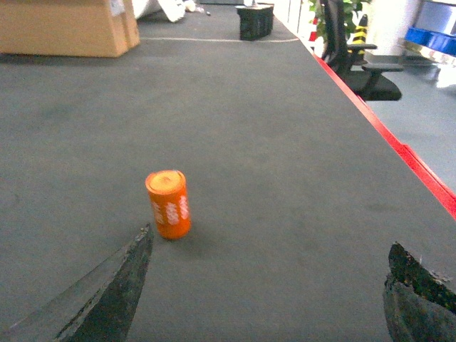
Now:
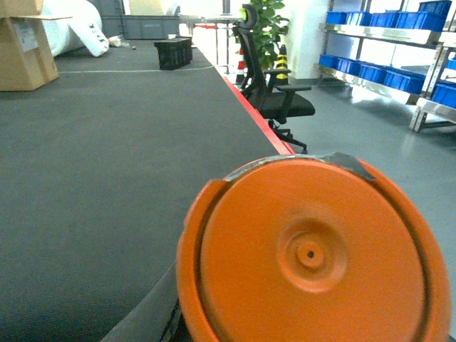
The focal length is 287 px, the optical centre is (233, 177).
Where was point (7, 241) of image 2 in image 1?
[111, 239]
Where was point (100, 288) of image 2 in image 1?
[218, 320]
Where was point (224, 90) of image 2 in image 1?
[315, 69]
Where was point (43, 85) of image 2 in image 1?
[126, 51]
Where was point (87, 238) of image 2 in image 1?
[196, 248]
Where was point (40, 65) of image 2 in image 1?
[124, 31]
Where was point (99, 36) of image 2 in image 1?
[176, 0]
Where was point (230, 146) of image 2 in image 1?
[338, 142]
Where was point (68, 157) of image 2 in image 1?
[160, 138]
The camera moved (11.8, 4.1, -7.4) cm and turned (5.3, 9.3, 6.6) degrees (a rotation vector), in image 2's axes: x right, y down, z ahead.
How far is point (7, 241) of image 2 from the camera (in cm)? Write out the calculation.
Match in image 1: (111, 239)
Lens distortion: small
Corrected for the turn = (111, 239) rotated by (-5.3, -9.3, -6.6) degrees = (58, 293)
Disparity in y = 293 - 241 = 52 px
Pixels from centre = 293 - 177 = 116 px
Depth = (focal length × move down - pixels from centre × move ahead) / disparity = (287 × 4.1 - 116 × (-7.4)) / 52 = (1176.7 - (-858.4)) / 52 = 2035.1 / 52 = 39.1 cm
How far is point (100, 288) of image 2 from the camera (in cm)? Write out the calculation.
Match in image 1: (218, 320)
Lens distortion: small
Corrected for the turn = (218, 320) rotated by (-5.3, -9.3, -6.6) degrees = (188, 361)
Disparity in x = 188 - 100 = 88 px
Pixels from centre = 188 - 233 = -45 px
Depth = (focal length × move right - pixels from centre × move ahead) / disparity = (287 × 11.8 - (-45) × (-7.4)) / 88 = (3386.6 - 333) / 88 = 3053.6 / 88 = 34.7 cm
